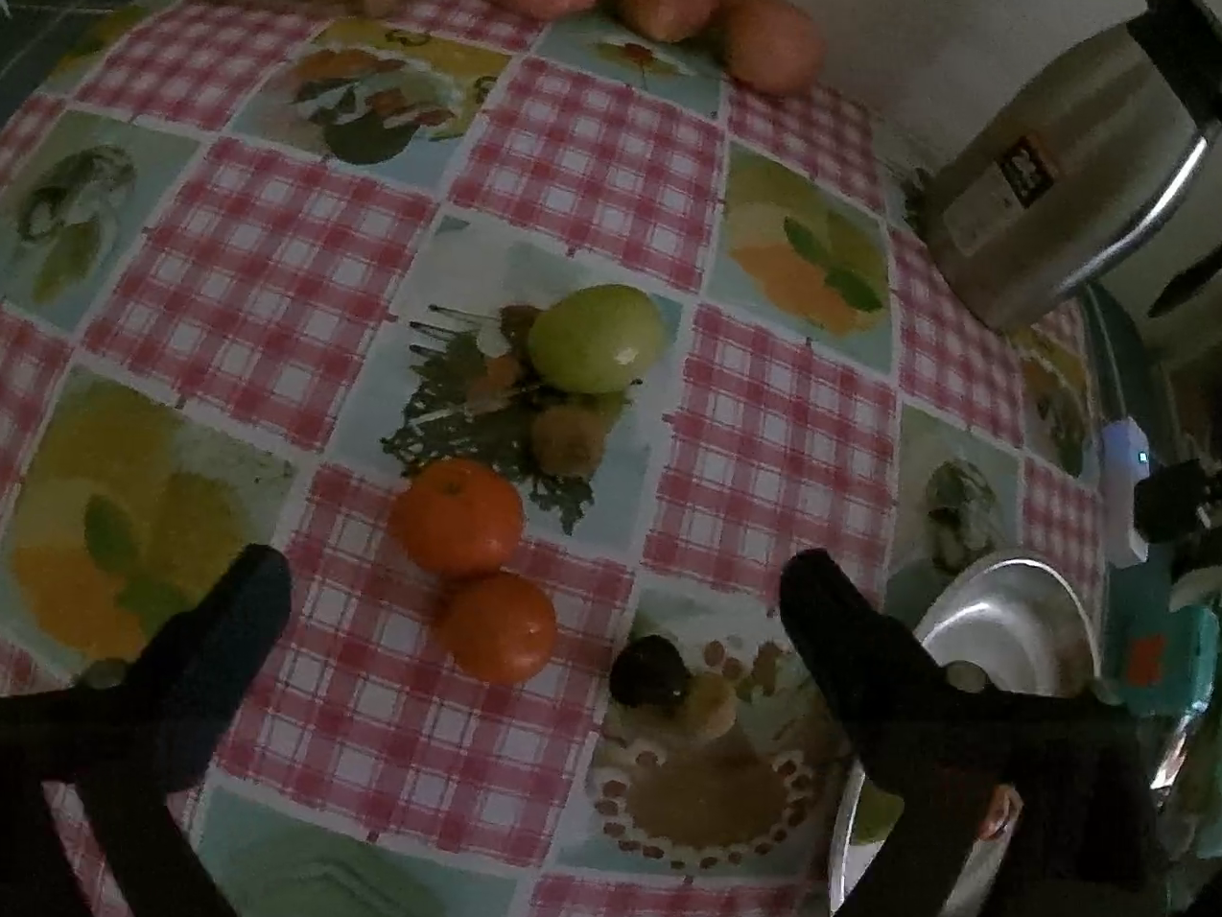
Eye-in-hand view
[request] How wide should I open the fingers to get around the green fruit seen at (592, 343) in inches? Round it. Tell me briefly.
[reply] Somewhere near 2 inches.
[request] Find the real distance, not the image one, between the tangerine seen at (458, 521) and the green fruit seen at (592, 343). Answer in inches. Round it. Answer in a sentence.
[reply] That's roughly 3 inches.
